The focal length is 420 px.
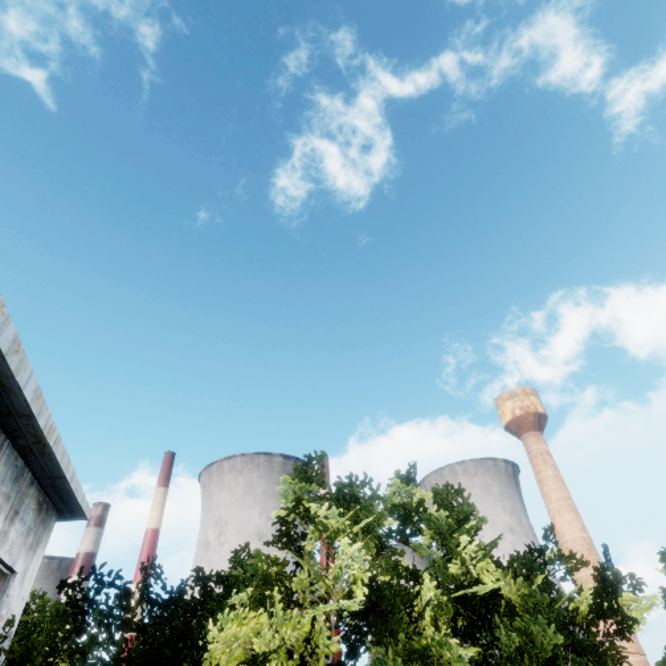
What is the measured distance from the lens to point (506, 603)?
19406 millimetres

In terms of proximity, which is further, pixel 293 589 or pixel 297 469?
pixel 297 469

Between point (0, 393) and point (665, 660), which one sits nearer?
point (0, 393)

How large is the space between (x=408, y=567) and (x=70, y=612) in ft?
31.5

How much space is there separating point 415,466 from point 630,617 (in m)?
9.83

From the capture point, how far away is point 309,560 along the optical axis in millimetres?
9986

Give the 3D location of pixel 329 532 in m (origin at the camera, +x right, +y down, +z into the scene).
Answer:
(-0.03, 5.03, 11.11)

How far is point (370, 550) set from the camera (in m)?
11.1

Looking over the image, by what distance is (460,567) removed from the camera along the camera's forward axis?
46.4 ft

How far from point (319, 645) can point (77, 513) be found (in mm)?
9028

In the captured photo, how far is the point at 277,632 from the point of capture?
10.1m

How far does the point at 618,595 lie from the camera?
60.9 ft

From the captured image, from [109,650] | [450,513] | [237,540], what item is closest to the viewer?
[109,650]

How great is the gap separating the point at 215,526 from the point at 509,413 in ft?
183

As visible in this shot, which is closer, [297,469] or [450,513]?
[297,469]

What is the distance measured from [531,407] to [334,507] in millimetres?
65938

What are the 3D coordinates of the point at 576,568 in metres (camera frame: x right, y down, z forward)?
(11.69, 11.16, 20.20)

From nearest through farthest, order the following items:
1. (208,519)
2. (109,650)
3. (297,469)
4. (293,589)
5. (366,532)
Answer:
(109,650)
(293,589)
(366,532)
(297,469)
(208,519)

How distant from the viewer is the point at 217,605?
1203 cm

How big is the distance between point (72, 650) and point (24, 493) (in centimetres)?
405

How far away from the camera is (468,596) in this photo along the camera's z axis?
13.0 meters

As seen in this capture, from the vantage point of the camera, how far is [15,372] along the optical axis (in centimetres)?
905

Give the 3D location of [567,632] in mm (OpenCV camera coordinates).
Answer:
(10091, 12705, 18319)
